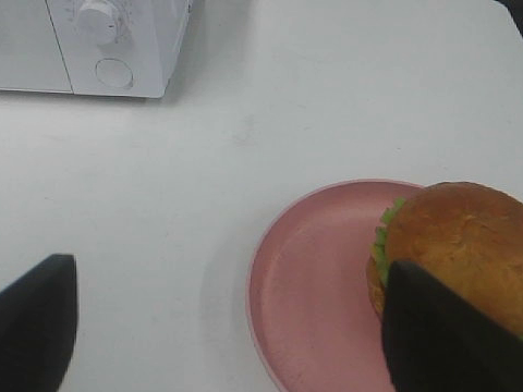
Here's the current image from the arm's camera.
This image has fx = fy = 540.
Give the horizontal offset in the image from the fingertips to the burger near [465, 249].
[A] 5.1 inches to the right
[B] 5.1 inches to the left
A

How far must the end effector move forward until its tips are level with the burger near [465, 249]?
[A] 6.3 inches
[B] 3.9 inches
A

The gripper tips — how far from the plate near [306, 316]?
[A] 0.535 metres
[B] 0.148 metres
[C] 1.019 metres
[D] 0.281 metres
D

